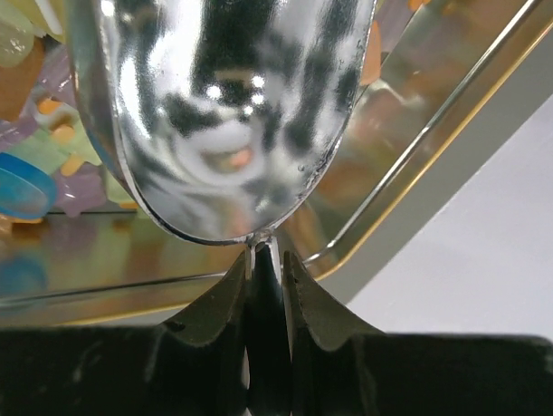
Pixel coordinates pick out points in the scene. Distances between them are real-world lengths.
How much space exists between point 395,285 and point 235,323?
0.351 m

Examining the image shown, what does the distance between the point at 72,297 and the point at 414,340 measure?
0.549 feet

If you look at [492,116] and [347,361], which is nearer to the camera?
[347,361]

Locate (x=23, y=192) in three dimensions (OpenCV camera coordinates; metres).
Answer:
(-0.084, -0.005, 0.117)

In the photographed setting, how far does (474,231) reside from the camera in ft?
1.059

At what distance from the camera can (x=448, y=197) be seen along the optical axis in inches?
12.89

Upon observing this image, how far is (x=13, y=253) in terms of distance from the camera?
0.477 feet

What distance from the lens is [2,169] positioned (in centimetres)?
11.0

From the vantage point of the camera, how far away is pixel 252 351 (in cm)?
9.5

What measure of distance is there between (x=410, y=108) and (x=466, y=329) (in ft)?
0.834

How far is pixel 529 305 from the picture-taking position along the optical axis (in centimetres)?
28.9

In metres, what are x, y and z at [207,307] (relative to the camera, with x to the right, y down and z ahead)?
(-0.017, 0.025, 0.088)

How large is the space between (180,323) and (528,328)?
0.323 m

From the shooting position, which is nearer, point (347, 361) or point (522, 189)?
point (347, 361)

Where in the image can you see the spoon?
[230,110]

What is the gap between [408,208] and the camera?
0.991ft

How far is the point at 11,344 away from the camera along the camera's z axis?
33mm

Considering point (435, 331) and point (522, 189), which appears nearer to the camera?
point (522, 189)
